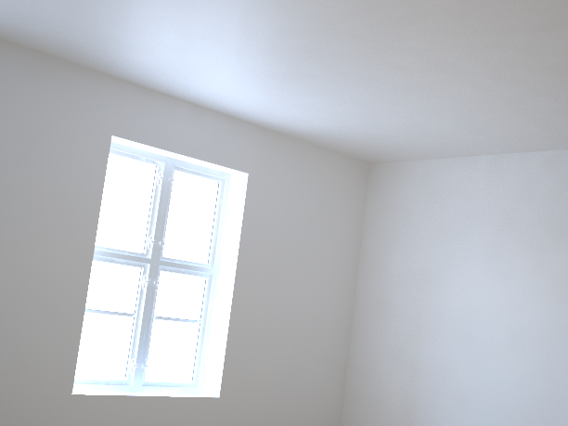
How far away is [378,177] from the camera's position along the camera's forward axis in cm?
727

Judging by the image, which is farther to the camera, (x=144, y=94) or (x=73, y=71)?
(x=144, y=94)

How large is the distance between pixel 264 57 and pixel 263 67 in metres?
0.20

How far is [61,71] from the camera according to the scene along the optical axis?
5382 millimetres

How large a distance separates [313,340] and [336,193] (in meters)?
1.26

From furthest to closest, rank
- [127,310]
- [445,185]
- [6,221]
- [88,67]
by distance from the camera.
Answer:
1. [445,185]
2. [127,310]
3. [88,67]
4. [6,221]

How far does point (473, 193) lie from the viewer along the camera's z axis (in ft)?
21.3

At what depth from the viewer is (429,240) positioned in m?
6.73

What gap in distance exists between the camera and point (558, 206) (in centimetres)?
591

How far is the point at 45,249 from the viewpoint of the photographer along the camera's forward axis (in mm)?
5290

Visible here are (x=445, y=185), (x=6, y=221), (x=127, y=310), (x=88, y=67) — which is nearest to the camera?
(x=6, y=221)

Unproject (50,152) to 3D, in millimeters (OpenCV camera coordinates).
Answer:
(-1466, -380, 5324)

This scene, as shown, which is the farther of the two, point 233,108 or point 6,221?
point 233,108

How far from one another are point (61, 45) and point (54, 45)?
0.05 meters

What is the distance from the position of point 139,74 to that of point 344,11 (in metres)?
1.99

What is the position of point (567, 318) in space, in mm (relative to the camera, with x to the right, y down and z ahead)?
(2009, 751, 5700)

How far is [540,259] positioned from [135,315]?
2.98m

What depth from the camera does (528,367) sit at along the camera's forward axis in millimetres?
5854

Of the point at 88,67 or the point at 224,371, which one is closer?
the point at 88,67

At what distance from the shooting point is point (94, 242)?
5.52m

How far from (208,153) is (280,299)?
133 cm

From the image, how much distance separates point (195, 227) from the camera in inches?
251

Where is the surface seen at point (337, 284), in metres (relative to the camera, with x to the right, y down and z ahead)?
(0.46, 0.62, 7.07)
